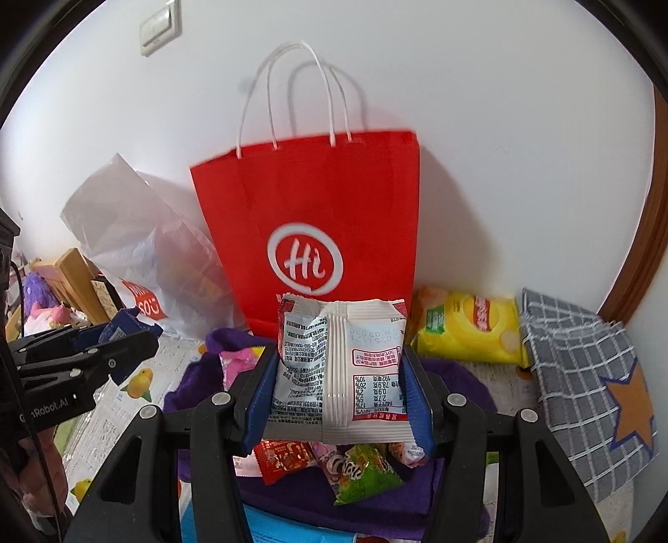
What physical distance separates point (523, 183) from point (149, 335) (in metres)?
0.412

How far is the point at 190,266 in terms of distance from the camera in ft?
1.036

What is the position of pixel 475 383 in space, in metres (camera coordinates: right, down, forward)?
(0.161, 0.117, 0.259)

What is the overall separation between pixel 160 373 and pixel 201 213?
272 mm

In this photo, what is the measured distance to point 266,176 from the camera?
0.211m

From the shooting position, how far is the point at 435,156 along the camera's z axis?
0.860 ft

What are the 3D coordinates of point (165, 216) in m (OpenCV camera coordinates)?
(-0.233, -0.092, 0.279)

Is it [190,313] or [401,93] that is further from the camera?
[190,313]

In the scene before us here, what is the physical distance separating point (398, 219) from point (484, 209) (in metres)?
0.169

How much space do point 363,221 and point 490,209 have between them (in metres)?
0.197

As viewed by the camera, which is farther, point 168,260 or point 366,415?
point 168,260

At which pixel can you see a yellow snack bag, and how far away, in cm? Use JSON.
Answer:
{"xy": [468, 330], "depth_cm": 30.8}

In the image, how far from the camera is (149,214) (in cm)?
25.8

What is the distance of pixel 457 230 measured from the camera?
1.041 ft

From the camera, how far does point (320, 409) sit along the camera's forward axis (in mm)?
91

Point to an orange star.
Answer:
(633, 408)

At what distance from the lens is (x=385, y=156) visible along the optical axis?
0.175 meters

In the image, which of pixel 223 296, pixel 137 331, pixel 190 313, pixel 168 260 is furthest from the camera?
pixel 223 296

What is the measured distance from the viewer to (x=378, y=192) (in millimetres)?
196
